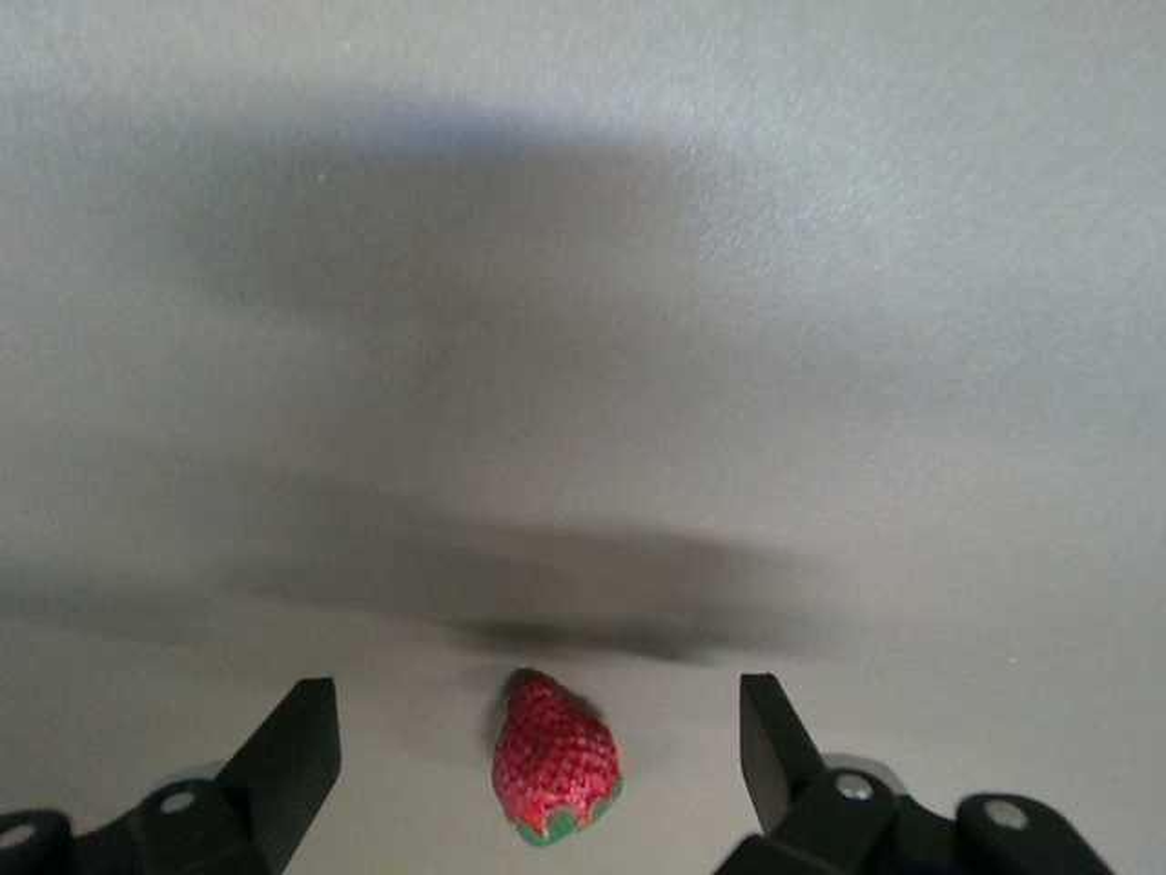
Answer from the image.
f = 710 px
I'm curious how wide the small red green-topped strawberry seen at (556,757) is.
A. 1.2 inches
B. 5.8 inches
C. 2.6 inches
A
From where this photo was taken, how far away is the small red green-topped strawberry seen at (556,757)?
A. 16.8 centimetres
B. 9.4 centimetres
A
